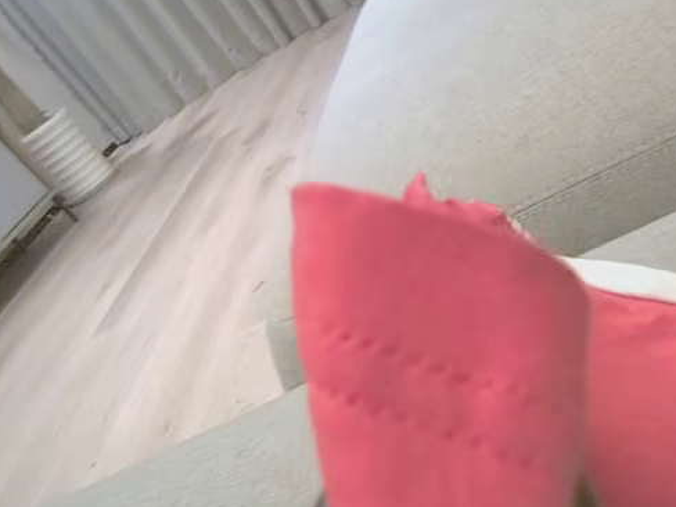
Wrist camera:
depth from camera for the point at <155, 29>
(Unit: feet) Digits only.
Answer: 11.9
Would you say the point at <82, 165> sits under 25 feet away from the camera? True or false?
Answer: True
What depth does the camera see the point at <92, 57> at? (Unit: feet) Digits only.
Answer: 12.2
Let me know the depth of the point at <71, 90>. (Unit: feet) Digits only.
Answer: 12.6
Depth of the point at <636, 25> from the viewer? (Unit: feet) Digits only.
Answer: 1.6
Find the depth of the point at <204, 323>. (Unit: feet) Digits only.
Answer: 4.8
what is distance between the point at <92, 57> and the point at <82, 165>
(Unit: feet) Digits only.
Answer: 2.6
